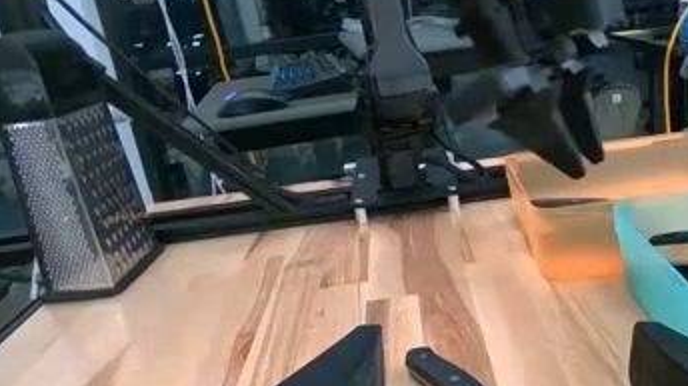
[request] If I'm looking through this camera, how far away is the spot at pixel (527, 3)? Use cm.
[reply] 45.8 cm.
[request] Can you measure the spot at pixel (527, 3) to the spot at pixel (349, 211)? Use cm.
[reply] 36.2 cm.
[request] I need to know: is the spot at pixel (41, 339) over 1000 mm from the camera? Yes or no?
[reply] No.
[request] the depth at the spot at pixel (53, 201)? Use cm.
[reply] 64.7 cm.
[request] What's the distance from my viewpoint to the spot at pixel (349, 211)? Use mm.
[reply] 760 mm.
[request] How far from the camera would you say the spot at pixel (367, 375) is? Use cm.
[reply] 8.8 cm.
